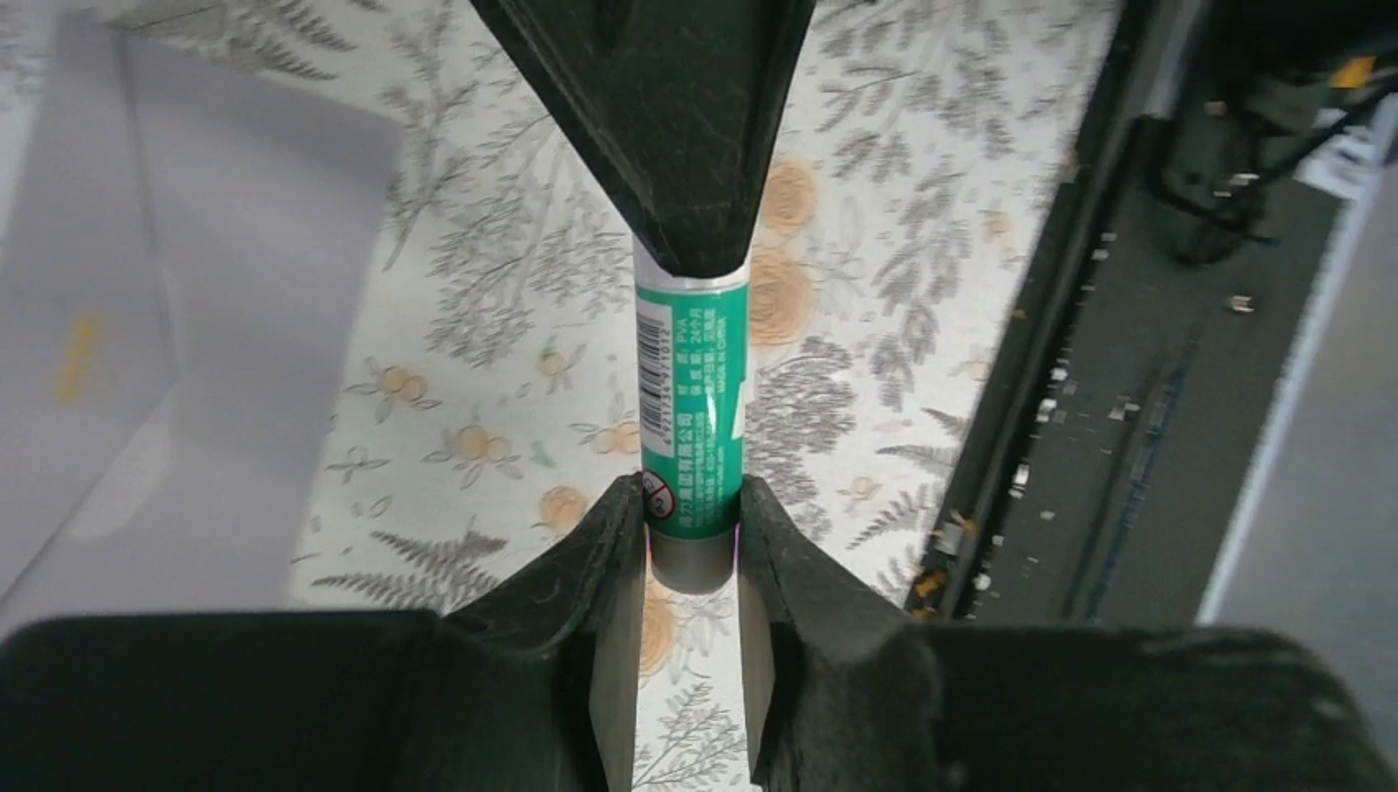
In reality, the green glue stick @ [691, 312] is 0.02 meters wide.
distance from the green glue stick @ [691, 312] to the envelope @ [197, 218] is roughly 0.23 meters
In this photo, of the envelope @ [197, 218] and the green glue stick @ [691, 312], the one closer to the camera is the green glue stick.
